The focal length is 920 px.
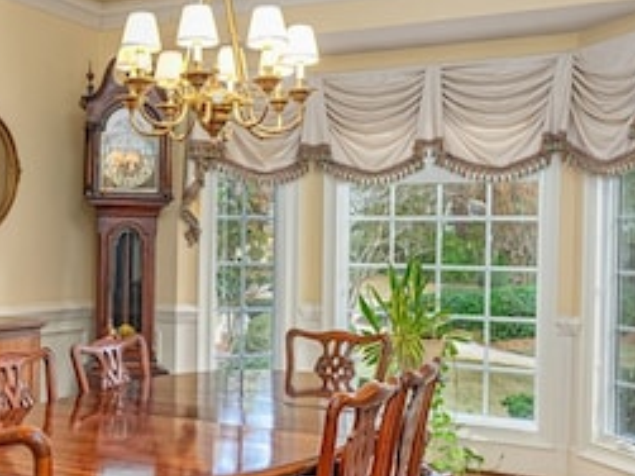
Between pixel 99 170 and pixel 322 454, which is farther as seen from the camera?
pixel 99 170

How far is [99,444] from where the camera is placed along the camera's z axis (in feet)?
7.85

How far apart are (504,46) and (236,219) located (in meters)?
1.84

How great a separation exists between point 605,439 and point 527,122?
168 centimetres

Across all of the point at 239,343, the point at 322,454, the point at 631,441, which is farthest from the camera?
the point at 239,343

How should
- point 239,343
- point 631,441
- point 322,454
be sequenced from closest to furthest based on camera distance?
point 322,454 → point 631,441 → point 239,343

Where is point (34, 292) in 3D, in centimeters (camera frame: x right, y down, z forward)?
(-160, 31, 504)

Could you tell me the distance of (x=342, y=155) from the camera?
5.33 meters

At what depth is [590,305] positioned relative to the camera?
5.03 meters

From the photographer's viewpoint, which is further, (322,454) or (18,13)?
(18,13)

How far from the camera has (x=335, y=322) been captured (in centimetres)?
556

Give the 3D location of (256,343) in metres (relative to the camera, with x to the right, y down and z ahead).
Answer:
(-0.38, 0.65, 5.68)

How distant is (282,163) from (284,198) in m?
0.36

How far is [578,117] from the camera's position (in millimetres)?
4841

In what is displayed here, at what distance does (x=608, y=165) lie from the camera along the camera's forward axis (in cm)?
466

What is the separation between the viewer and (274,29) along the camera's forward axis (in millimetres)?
2872

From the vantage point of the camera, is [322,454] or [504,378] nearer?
[322,454]

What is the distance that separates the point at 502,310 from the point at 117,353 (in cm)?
262

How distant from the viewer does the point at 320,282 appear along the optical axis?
5605 mm

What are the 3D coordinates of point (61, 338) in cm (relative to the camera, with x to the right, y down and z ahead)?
(-150, 59, 527)

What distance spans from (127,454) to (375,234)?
3428 mm

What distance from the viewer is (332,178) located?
18.2 ft

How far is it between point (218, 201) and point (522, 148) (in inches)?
72.2
